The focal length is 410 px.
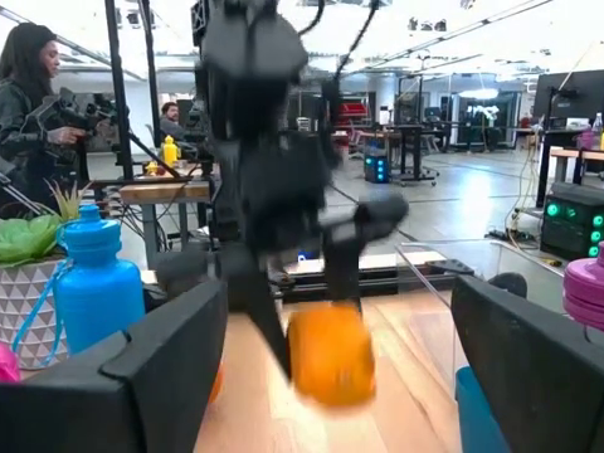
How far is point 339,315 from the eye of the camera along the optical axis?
0.24m

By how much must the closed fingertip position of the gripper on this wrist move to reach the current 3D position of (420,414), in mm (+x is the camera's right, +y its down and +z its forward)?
(99, 158, 270)

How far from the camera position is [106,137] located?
2003 millimetres

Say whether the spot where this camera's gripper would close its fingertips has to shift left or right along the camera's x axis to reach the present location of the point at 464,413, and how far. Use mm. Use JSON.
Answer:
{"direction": "right", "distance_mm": 116}

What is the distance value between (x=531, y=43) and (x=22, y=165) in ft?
19.00

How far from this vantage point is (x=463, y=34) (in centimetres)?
540.2

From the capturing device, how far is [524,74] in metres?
5.63

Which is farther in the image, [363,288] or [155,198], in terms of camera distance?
[155,198]

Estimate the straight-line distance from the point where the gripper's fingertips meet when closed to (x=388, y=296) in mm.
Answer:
548

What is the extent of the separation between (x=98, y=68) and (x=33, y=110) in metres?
3.75

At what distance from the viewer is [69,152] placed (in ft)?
5.99

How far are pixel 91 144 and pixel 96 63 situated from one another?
3.65m

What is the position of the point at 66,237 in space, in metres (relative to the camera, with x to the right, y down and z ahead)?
(-0.211, 0.010, 0.366)

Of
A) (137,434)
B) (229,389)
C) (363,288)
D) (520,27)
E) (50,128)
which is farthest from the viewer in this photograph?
(520,27)

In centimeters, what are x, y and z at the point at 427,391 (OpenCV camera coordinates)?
(12.7, 16.7, 41.1)

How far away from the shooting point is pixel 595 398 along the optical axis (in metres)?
0.06

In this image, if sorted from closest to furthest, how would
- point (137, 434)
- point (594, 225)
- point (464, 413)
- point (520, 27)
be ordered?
point (137, 434)
point (464, 413)
point (594, 225)
point (520, 27)

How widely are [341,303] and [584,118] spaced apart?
12.844 ft

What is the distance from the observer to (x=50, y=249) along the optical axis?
1.503 ft

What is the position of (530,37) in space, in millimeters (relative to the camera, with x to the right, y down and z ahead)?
(2936, -2434, 5143)

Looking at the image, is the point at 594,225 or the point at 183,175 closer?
the point at 183,175

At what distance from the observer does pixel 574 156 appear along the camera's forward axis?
3.15 meters

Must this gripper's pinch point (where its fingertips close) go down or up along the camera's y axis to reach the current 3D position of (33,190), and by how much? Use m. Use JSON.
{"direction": "up", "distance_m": 0.168}

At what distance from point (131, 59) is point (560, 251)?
433.1 centimetres

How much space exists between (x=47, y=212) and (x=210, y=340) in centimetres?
52.6

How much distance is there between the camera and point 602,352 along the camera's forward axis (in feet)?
0.21
